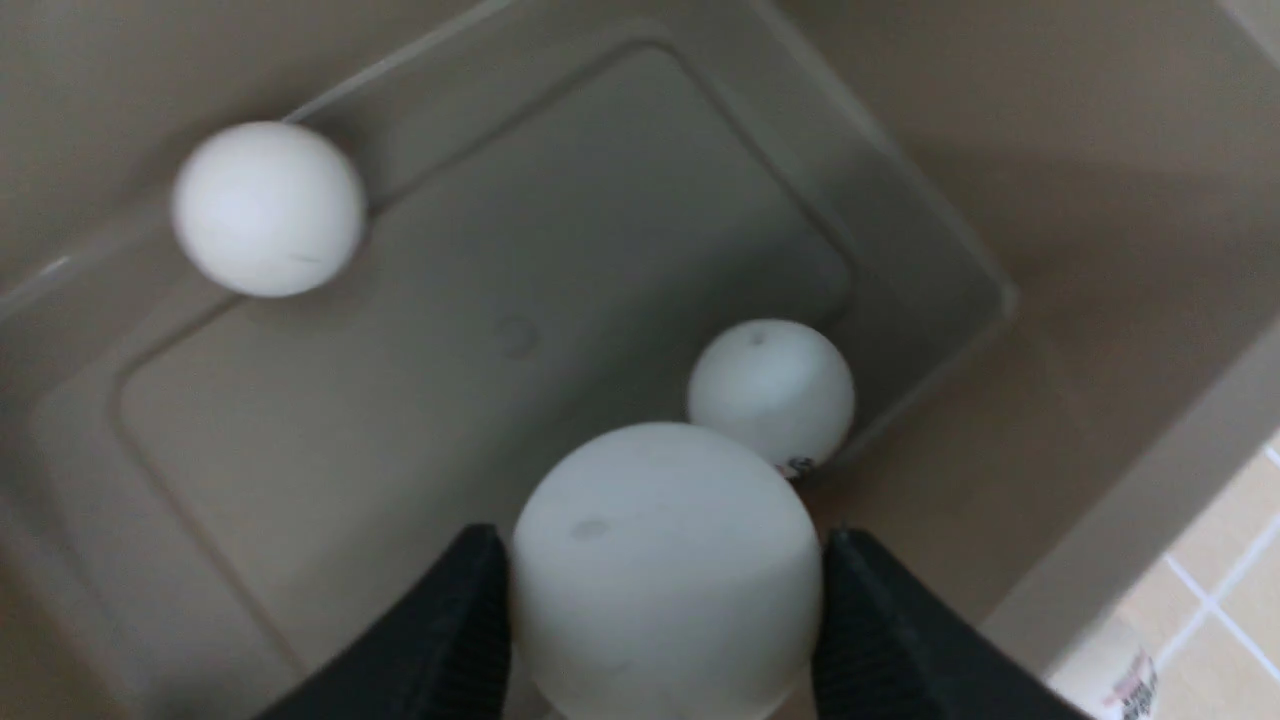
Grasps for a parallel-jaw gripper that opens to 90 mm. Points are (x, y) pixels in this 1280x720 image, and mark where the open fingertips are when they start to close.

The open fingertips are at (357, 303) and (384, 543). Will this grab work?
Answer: No

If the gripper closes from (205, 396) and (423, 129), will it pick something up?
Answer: Yes

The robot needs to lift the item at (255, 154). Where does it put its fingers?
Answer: [[163, 292], [401, 175]]

